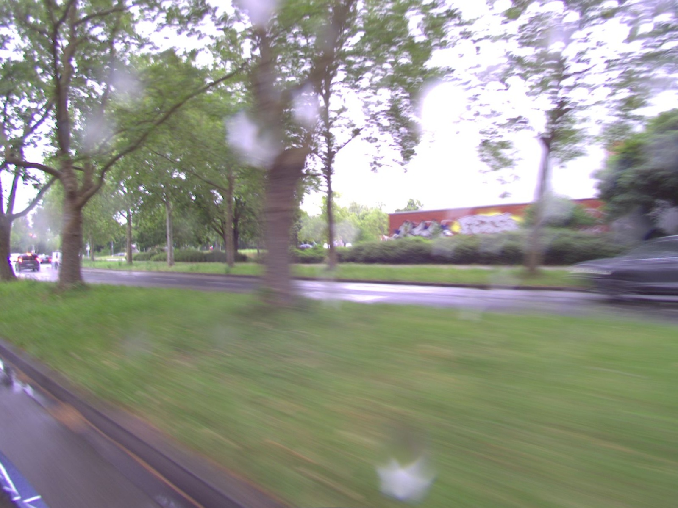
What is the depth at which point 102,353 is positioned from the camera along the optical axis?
13391 millimetres

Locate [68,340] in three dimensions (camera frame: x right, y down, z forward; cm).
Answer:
(-491, 152, 760)

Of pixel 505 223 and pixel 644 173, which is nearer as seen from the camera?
pixel 644 173

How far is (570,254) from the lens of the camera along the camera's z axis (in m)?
21.6

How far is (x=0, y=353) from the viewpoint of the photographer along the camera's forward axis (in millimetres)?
7247

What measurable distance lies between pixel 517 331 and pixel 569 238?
19379 mm

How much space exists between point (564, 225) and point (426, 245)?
8409 mm

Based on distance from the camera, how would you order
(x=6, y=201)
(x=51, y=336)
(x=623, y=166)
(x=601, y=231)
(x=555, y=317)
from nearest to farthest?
(x=555, y=317) < (x=51, y=336) < (x=623, y=166) < (x=6, y=201) < (x=601, y=231)

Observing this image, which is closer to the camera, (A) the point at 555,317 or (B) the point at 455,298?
(A) the point at 555,317

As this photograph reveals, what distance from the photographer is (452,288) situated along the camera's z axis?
667 inches

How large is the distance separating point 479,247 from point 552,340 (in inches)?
798

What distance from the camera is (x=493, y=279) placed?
61.7ft

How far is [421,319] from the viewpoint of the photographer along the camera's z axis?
7.57 m

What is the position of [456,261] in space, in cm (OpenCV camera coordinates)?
(719, 43, 2593)

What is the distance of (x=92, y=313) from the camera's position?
11.6 metres

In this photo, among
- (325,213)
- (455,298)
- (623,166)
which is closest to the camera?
(455,298)

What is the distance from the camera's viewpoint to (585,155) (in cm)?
1918

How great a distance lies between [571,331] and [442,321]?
211 centimetres

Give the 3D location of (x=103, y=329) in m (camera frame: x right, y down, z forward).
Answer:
(-5.02, 1.57, 8.95)

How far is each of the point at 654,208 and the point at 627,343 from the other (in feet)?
62.5

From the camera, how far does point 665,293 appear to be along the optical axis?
9.95 metres

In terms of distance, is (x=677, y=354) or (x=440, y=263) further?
(x=440, y=263)

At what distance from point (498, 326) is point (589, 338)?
1.31 m
